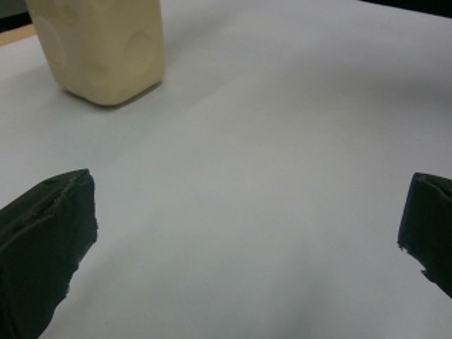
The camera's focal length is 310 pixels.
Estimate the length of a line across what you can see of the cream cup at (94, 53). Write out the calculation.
Actual size ≈ 9.7 cm
Endpoints: (44, 53), (163, 53)
Apparent size = 163 − 44 = 119 px
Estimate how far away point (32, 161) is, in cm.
21.9
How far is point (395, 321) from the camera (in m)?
0.149
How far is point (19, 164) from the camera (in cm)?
21.7
